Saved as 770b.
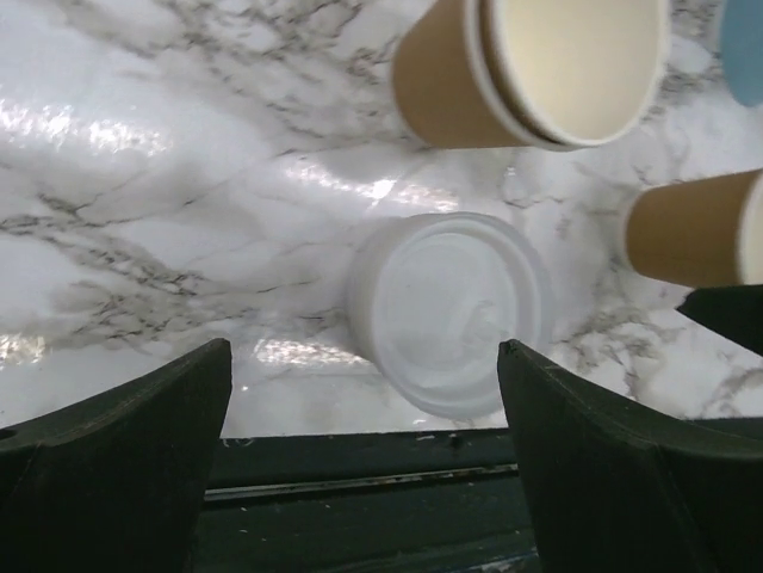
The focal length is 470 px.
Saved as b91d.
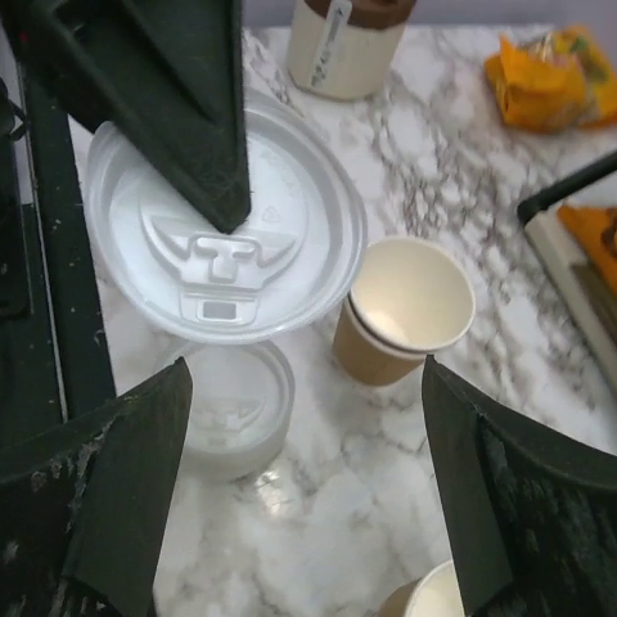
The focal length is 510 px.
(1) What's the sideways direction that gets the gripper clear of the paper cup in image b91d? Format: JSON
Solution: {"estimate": "left"}
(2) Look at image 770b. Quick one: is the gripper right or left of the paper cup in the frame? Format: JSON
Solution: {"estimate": "left"}
